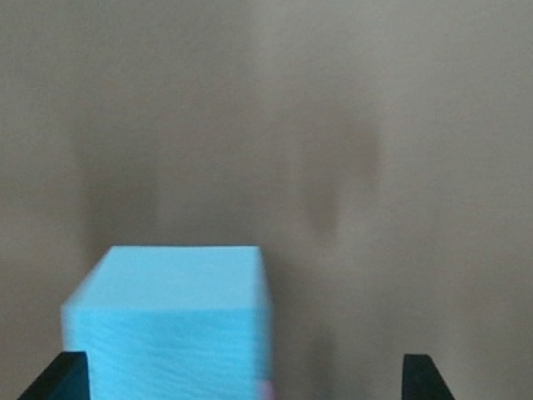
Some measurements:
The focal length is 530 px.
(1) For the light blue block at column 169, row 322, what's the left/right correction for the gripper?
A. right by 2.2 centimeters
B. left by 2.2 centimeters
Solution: B. left by 2.2 centimeters
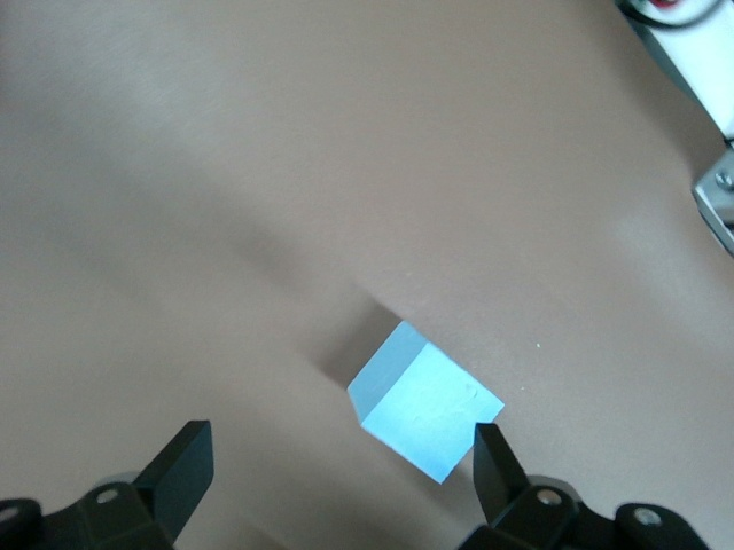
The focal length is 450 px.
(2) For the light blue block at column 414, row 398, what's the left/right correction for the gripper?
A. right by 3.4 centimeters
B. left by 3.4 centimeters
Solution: A. right by 3.4 centimeters
